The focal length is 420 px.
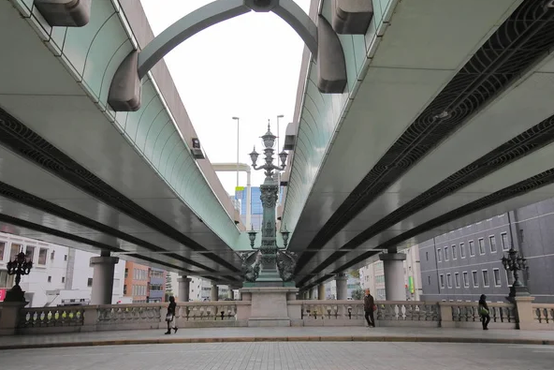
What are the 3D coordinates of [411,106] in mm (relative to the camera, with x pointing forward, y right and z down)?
(8442, 2729, -1597)

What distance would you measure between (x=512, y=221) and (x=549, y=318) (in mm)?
28965

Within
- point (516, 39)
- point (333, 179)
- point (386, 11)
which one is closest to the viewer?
point (386, 11)

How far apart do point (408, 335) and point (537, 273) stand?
33.8 m

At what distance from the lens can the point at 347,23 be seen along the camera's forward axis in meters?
6.09

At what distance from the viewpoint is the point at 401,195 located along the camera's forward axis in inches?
655

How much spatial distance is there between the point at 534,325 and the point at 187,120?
1683 cm

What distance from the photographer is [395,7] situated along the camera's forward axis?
5.25 m

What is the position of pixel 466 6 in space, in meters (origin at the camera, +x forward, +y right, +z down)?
(5.32, 2.42, -2.29)

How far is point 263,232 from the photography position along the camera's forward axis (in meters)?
17.5

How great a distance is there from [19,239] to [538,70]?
2256 inches

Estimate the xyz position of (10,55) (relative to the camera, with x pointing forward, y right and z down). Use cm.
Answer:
(616, -396, -192)

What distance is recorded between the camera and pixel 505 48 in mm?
6674

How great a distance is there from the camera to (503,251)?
146 feet

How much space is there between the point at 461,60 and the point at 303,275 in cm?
5850

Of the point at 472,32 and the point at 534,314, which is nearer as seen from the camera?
the point at 472,32

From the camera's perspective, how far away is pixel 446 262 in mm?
57784

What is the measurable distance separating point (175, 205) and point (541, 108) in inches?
541

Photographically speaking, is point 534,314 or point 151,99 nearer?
point 151,99

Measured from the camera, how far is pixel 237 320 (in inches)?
687

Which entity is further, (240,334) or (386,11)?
(240,334)

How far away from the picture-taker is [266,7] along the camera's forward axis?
20.9ft

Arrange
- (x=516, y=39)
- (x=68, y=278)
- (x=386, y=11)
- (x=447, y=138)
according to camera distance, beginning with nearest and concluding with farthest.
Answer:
1. (x=386, y=11)
2. (x=516, y=39)
3. (x=447, y=138)
4. (x=68, y=278)
